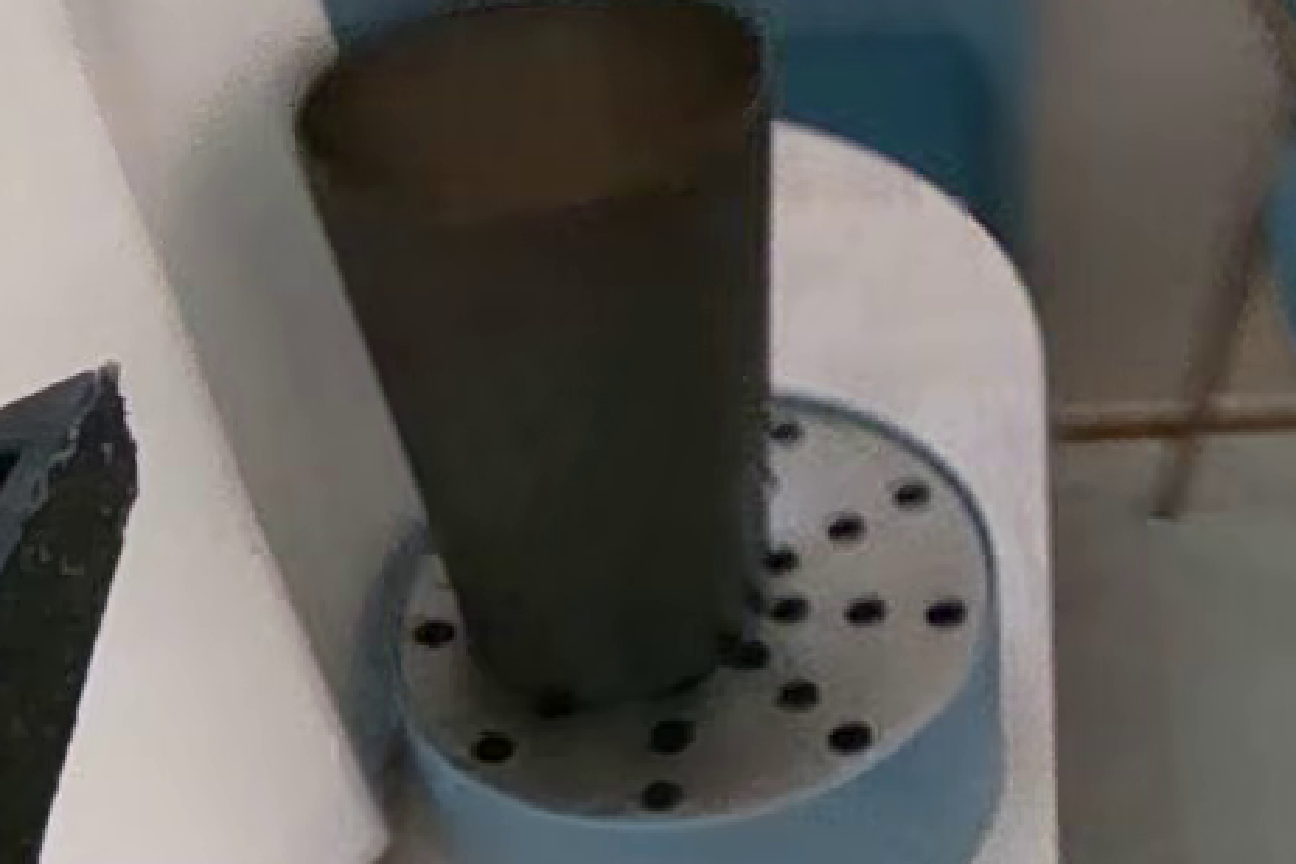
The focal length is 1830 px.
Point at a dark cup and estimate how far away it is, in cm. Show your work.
Pixel: (528, 133)
Edge pixels: (535, 1), (535, 697)
Size in pixels = 697 - 1 = 696 px
True size ~ 13.0 cm
Depth = focal length * true size / size in pixels = 1830 * 13.0 / 696 = 34.2 cm
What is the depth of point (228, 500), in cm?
32.4
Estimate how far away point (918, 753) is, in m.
0.339
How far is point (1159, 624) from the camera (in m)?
1.493
